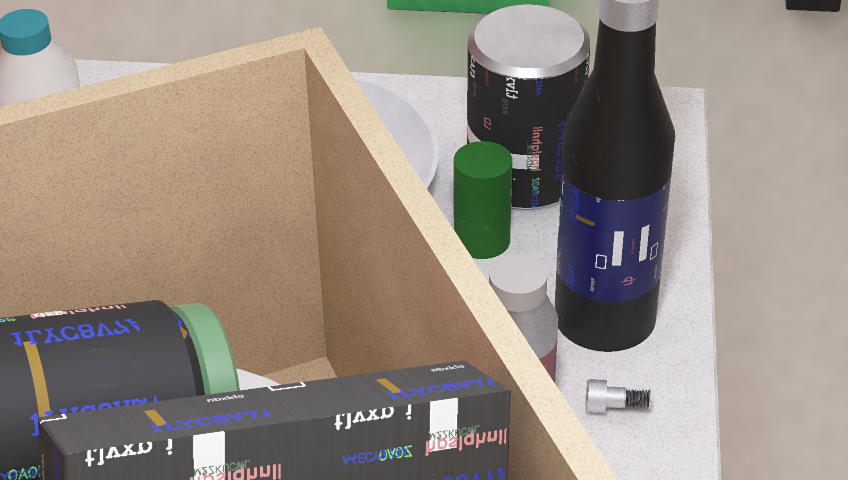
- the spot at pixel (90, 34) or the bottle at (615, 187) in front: the bottle at (615, 187)
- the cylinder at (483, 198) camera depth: 1.048 meters
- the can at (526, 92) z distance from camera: 1.047 meters
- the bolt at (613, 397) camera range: 0.975 meters
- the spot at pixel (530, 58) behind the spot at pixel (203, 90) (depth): 0.185 meters
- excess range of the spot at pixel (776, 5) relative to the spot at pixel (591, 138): 1.625 meters
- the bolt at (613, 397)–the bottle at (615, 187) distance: 0.121 meters
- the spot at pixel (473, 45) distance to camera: 1.061 meters
